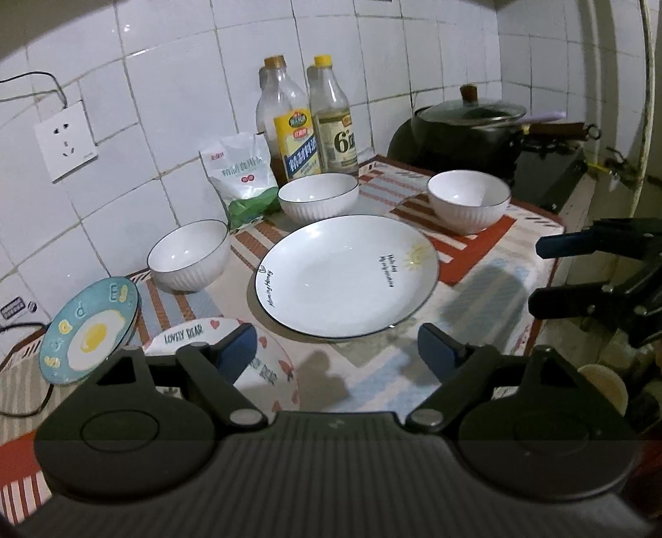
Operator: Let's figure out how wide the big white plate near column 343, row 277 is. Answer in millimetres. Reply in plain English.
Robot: The width across the big white plate near column 343, row 277 works out to 196 mm.
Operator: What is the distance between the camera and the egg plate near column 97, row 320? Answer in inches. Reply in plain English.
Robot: Looking through the camera, the egg plate near column 97, row 320 is about 14 in away.
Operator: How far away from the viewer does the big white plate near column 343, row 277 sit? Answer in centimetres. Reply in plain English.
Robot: The distance from the camera to the big white plate near column 343, row 277 is 36 cm.
